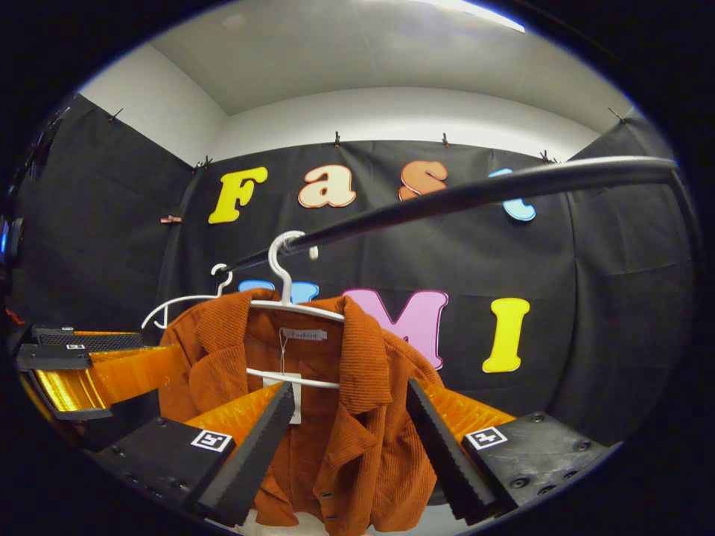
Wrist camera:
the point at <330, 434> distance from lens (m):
0.235
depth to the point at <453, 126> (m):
1.336
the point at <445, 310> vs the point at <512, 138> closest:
point at <445, 310>
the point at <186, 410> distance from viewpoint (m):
0.187
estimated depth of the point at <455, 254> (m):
0.752
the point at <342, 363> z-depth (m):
0.226
